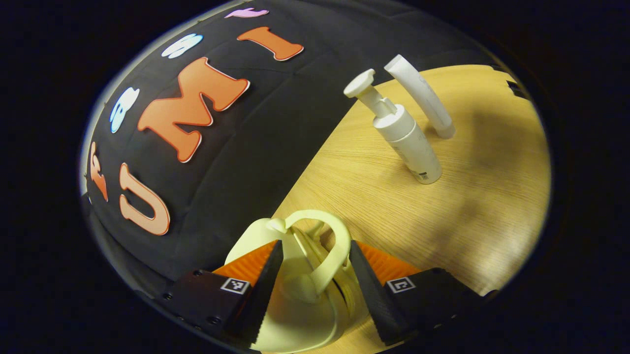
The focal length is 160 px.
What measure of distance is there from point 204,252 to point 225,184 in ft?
1.417

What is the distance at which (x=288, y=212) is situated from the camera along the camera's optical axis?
0.527m

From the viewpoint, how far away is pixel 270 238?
0.192m

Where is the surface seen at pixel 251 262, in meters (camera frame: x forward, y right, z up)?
(0.095, -0.047, -0.069)

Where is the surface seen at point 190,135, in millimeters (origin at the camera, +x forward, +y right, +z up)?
(402, -432, 177)

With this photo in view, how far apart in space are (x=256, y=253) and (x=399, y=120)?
0.622 feet

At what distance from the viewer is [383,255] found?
0.101 m

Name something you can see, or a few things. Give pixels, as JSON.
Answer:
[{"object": "wooden table", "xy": [482, 206]}]

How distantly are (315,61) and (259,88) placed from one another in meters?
0.235

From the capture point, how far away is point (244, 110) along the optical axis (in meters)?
0.461

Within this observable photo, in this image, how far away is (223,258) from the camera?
60.1 centimetres

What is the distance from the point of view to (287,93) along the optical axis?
1.638 ft

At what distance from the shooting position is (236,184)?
537mm

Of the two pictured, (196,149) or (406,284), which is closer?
(406,284)

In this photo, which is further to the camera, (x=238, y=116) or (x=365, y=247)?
(x=238, y=116)

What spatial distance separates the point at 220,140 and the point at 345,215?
1.589 ft

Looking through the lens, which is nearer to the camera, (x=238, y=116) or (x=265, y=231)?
(x=265, y=231)

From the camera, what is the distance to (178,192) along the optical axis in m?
0.439
